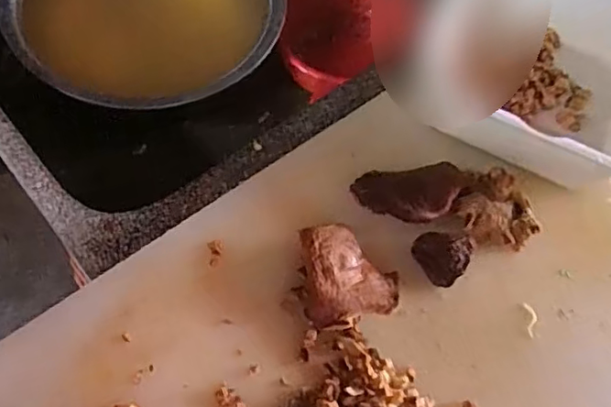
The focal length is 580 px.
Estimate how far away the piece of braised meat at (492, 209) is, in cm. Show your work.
Edge pixels: (454, 213), (535, 214)
True size: about 6.8 cm
Size in the image = sqrt((535 - 454)^2 + (214 - 213)^2) = 81 px
Depth = focal length * true size / size in the image = 580 * 6.8 / 81 = 48.7 cm
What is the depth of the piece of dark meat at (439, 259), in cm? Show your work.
Edge pixels: (411, 251), (474, 251)
True size: about 5.1 cm
Size in the image = 474 - 411 = 63 px
Depth = focal length * true size / size in the image = 580 * 5.1 / 63 = 47.0 cm
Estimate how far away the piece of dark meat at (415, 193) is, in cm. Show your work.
Edge pixels: (350, 192), (466, 178)
True size: about 9.8 cm
Size in the image = sqrt((466 - 350)^2 + (192 - 178)^2) = 117 px
Depth = focal length * true size / size in the image = 580 * 9.8 / 117 = 48.6 cm
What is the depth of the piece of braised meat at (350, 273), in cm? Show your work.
Edge pixels: (331, 224), (331, 326)
True size: about 8.0 cm
Size in the image = 326 - 224 = 102 px
Depth = focal length * true size / size in the image = 580 * 8.0 / 102 = 45.5 cm
